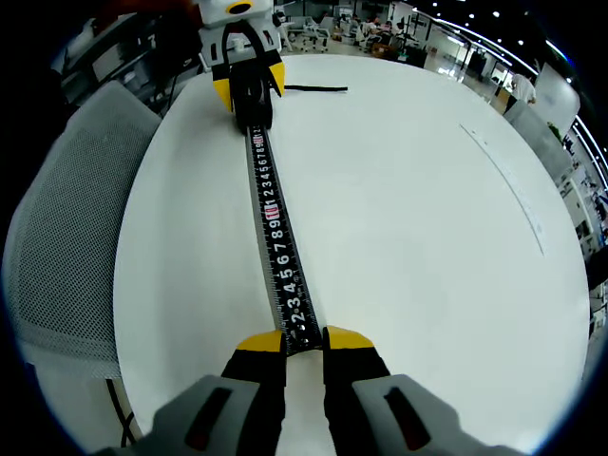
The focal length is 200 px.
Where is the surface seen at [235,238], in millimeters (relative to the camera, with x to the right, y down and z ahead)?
(-60, 3, 160)

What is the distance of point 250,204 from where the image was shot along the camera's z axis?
17.5cm

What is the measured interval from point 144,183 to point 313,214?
224mm

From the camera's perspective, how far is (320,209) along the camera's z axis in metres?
0.173

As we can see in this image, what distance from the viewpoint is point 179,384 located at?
0.103m

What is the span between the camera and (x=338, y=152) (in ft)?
0.679

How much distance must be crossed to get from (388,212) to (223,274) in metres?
0.151

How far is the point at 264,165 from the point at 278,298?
0.123 meters

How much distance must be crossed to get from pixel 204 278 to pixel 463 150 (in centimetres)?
38.9

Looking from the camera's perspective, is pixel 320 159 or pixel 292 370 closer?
pixel 292 370

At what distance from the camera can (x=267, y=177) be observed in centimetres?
17.3

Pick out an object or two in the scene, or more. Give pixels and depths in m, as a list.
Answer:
- short black strip (315, 88): 0.279 m
- case (251, 100): 0.181 m
- blade (275, 233): 0.148 m

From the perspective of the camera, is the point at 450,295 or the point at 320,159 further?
the point at 320,159

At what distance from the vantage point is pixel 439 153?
0.723 ft

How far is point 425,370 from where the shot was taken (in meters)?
0.112

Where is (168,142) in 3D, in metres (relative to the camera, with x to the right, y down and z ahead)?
(-0.212, -0.143, 0.229)

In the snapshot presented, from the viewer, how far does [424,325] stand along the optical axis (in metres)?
0.129

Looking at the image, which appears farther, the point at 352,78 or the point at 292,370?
the point at 352,78
